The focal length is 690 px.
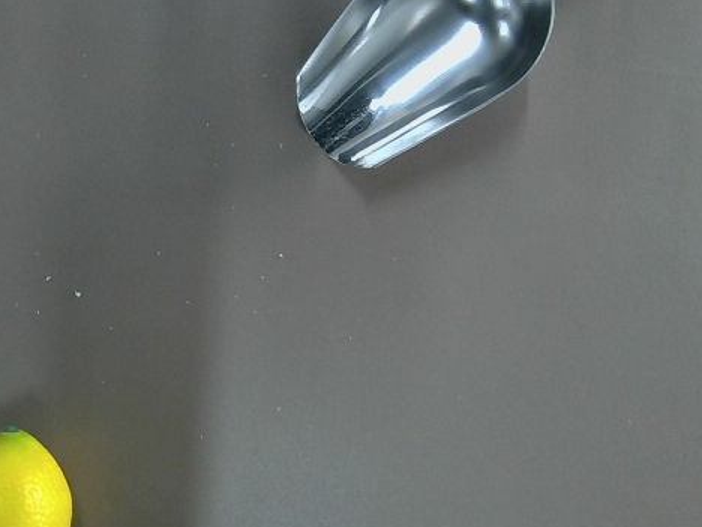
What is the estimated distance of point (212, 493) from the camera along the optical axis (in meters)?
0.390

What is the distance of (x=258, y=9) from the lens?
15.55 inches

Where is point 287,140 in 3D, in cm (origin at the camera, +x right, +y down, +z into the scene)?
(-3.7, -7.1, 39.5)

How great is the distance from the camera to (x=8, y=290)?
15.13 inches

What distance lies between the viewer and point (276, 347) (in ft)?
1.290

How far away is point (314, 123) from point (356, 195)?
0.047m

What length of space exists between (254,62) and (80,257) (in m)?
0.150

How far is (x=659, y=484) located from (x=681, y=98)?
0.220 metres

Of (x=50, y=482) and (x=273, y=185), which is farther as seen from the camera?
(x=273, y=185)

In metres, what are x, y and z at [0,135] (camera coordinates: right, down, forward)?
(-0.201, -0.073, 0.385)

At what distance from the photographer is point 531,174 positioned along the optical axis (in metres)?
0.403

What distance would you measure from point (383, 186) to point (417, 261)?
0.047m

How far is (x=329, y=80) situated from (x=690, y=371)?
0.859 feet

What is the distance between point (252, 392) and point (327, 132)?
5.99 inches

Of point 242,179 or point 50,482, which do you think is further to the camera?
point 242,179

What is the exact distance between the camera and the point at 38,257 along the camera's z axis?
38.5 cm

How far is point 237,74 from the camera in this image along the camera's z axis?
39.4 centimetres

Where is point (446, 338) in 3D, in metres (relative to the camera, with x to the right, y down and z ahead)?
(0.054, 0.042, 0.399)

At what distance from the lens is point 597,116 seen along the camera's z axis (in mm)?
405

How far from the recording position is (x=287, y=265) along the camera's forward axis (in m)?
0.394
